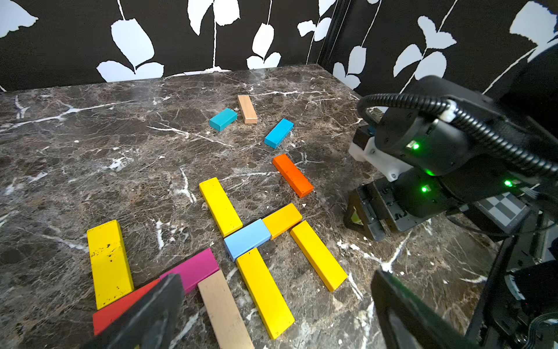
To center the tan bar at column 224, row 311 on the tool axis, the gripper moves 5 cm to the left and 14 cm down.
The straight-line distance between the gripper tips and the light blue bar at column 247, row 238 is 18 cm.
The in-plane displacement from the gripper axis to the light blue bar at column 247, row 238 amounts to 4 cm to the left and 11 cm down.
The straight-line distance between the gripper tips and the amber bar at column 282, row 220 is 21 cm.
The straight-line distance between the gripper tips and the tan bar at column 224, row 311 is 16 cm.
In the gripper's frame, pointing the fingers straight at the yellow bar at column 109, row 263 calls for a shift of 18 cm to the left and 10 cm down.
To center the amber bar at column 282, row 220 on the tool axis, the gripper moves 1 cm to the right and 11 cm down.
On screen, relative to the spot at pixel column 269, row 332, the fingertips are higher.
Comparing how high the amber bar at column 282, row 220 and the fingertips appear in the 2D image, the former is higher.
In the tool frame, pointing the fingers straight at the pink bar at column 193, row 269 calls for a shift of 10 cm to the left and 12 cm down.
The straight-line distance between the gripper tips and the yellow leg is 20 cm.
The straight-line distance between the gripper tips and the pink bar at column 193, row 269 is 18 cm.
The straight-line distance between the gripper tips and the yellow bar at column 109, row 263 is 23 cm.
